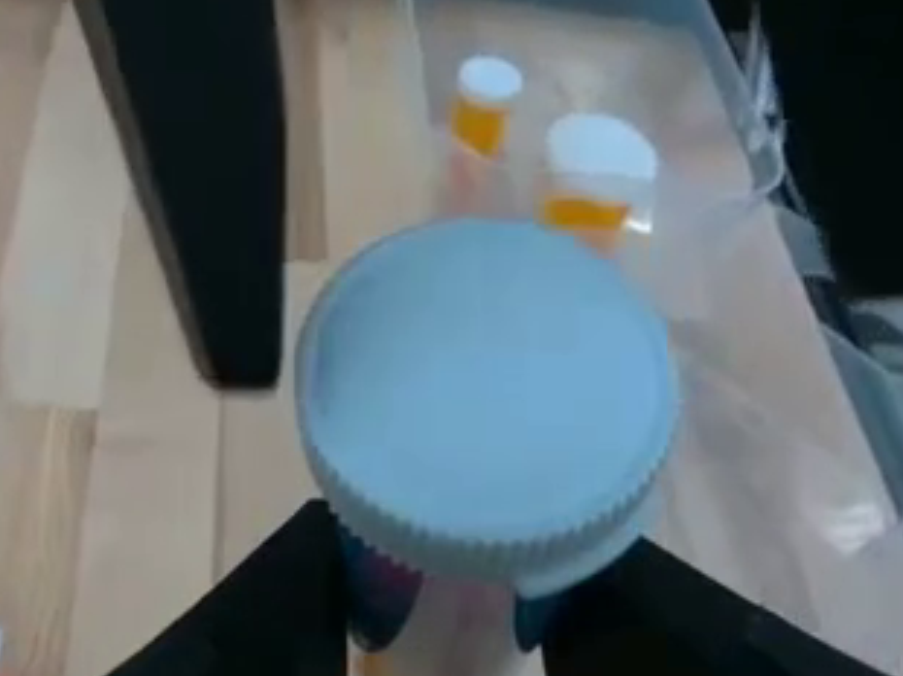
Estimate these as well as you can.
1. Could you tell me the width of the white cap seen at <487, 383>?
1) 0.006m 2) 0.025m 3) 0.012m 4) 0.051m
2) 0.025m
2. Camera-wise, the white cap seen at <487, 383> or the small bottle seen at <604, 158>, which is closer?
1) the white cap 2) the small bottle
1) the white cap
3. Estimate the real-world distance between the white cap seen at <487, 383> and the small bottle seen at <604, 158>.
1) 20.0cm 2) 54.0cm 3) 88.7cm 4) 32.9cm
4) 32.9cm
